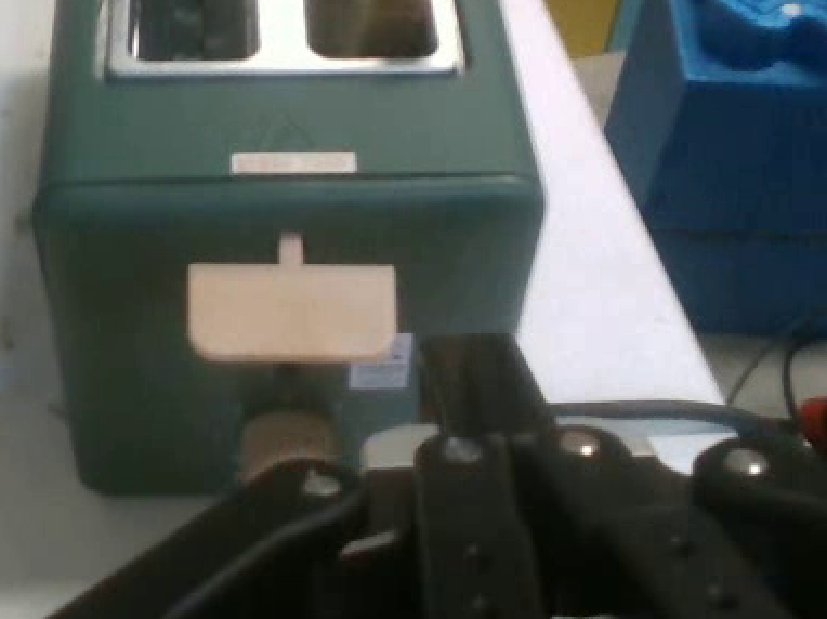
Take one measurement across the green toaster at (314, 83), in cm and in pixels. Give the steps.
Real size ≈ 12.3 cm
Edge pixels: (47, 133), (507, 48)
Size in pixels = √((507 − 47)² + (133 − 48)²) = 468 px
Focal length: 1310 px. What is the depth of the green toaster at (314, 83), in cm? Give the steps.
Depth = focal length × real size / size in pixels = 1310 × 12.3 / 468 = 34.4 cm
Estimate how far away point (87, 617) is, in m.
0.115
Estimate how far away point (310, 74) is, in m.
0.342
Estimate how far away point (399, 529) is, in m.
0.137
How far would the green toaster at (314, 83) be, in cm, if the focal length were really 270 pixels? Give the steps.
Depth = focal length × real size / size in pixels = 270 × 12.3 / 468 = 7.1 cm
